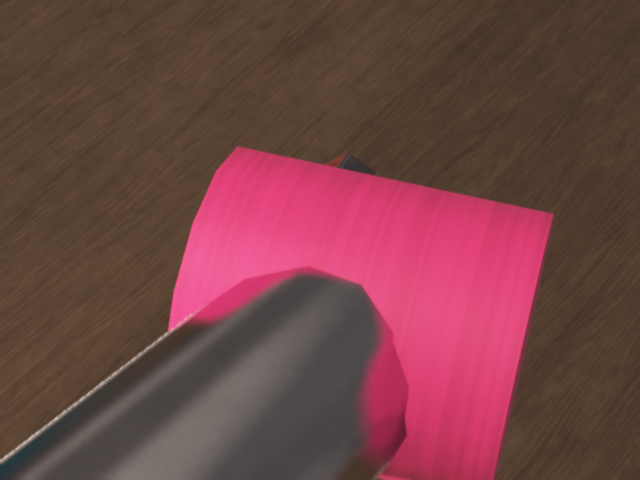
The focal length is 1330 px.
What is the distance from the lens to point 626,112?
223.0 centimetres

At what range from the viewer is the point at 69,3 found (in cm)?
241.0

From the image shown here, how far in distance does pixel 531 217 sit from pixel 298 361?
107 millimetres

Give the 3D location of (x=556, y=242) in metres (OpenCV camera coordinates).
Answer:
(0.368, 0.004, 2.060)

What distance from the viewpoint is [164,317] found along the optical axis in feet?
6.495

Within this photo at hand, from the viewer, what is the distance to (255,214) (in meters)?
0.453

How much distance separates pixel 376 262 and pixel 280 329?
0.046 metres

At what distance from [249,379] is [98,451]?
0.177 feet

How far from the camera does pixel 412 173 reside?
2150 mm

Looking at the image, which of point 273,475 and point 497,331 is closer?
point 273,475

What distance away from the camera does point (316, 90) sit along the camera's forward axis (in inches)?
89.30

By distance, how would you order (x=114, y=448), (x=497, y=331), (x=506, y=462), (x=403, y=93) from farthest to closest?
(x=403, y=93) → (x=506, y=462) → (x=497, y=331) → (x=114, y=448)

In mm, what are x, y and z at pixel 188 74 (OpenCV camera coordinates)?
(-228, -287, 2295)

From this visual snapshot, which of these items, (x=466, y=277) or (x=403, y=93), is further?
(x=403, y=93)

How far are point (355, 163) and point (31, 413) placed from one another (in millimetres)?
1354

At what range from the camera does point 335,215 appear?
45.2cm

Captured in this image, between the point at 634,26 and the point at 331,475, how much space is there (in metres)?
2.085

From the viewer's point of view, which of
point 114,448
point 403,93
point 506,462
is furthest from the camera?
point 403,93

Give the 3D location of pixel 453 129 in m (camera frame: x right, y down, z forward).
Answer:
(0.223, -0.184, 2.209)

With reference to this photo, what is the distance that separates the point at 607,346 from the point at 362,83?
25.37 inches

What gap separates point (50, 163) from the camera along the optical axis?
2.171m

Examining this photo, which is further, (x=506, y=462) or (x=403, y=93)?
(x=403, y=93)

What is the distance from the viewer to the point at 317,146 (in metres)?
2.189
